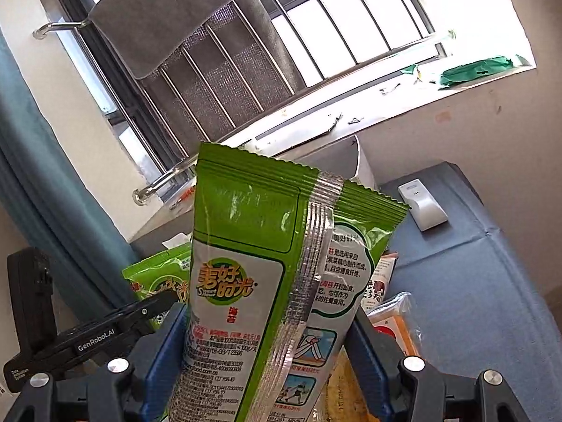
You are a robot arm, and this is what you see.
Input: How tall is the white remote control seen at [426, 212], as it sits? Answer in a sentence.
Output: It stands 2.8 cm high.
